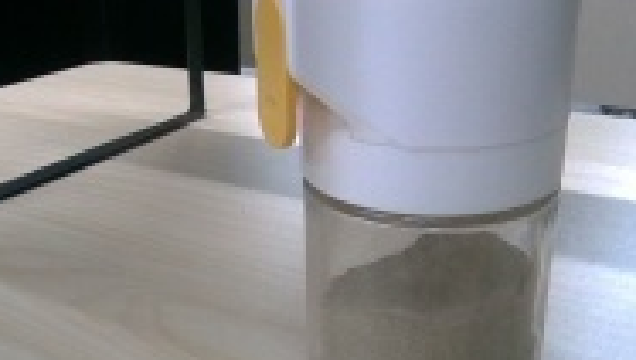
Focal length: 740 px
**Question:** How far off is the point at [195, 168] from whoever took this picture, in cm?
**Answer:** 46.3 centimeters.

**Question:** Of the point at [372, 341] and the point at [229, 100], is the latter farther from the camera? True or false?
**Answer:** True.

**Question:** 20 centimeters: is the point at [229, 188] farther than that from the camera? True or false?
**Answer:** True.

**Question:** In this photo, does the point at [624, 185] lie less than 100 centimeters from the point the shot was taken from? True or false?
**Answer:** True.

